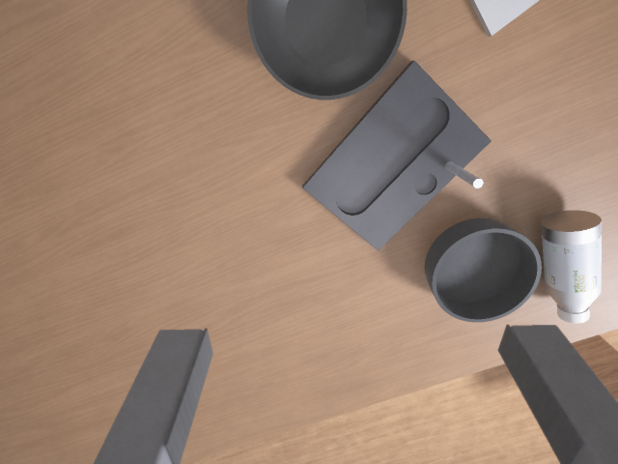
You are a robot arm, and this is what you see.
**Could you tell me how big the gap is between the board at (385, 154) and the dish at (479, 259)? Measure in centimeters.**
4

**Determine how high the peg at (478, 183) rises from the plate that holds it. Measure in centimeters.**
7

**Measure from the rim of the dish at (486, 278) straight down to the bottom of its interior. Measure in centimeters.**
3

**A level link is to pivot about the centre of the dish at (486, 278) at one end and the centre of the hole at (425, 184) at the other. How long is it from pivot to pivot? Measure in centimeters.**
12

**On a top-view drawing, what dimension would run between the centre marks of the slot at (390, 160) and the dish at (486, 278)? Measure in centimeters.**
16

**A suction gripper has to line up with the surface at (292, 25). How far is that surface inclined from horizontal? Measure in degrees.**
0

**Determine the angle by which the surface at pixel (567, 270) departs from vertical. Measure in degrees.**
50

